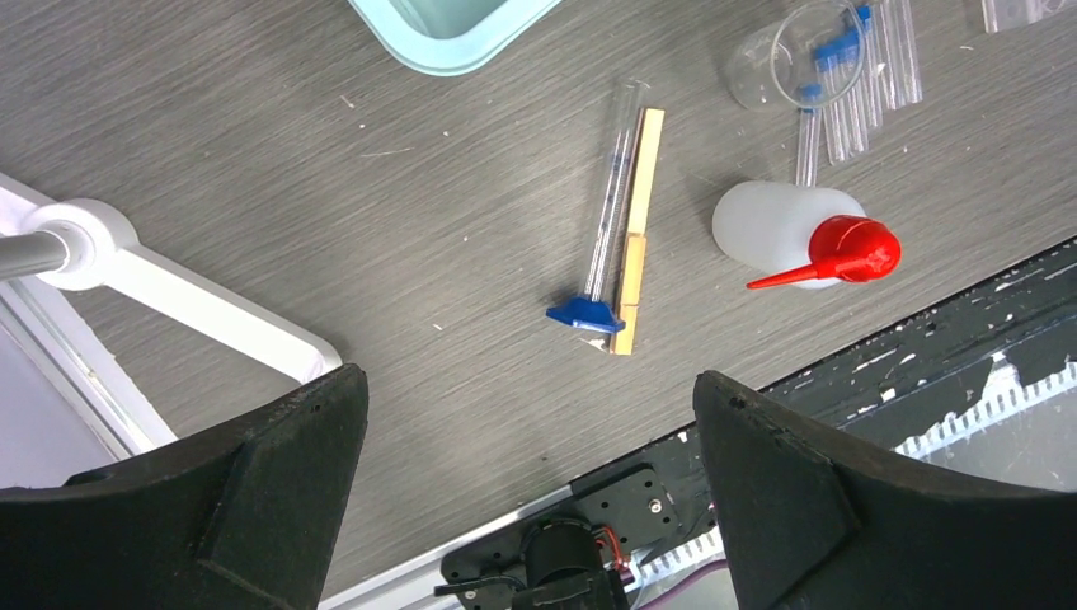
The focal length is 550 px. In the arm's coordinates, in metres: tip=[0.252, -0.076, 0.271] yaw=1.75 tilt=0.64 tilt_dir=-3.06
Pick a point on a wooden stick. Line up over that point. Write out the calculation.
Wooden stick: at (622, 339)
Going straight down, the gripper lands at: (508, 250)
Offset right in the picture ≈ 0.084 m
Offset up in the picture ≈ -0.065 m
Picture right, in the arm's axes = (cos(yaw), sin(yaw)) = (cos(1.75), sin(1.75)) = (-0.178, 0.984)
Picture up, in the arm's axes = (-sin(yaw), cos(yaw)) = (-0.984, -0.178)
Move = offset right × picture right + offset up × picture up = 0.084 × (-0.178, 0.984) + (-0.065) × (-0.984, -0.178) = (0.049, 0.094) m
New position = tip + move = (0.252, -0.076) + (0.049, 0.094) = (0.301, 0.018) m
Length of the move = √(0.049² + 0.094²) = 0.106 m
Already lined up (within 0.02 m)? 0.106 ≥ 0.02, so no
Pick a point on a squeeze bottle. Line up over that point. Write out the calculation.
Squeeze bottle: at (798, 231)
Going straight down, the gripper lands at: (508, 250)
Offset right in the picture ≈ 0.160 m
Offset up in the picture ≈ 0.023 m
Picture right, in the arm's axes = (cos(yaw), sin(yaw)) = (cos(1.75), sin(1.75)) = (-0.178, 0.984)
Picture up, in the arm's axes = (-sin(yaw), cos(yaw)) = (-0.984, -0.178)
Move = offset right × picture right + offset up × picture up = 0.160 × (-0.178, 0.984) + 0.023 × (-0.984, -0.178) = (-0.051, 0.153) m
New position = tip + move = (0.252, -0.076) + (-0.051, 0.153) = (0.201, 0.077) m
Length of the move = √((-0.051)² + 0.153²) = 0.161 m
Already lined up (within 0.02 m)? 0.161 ≥ 0.02, so no
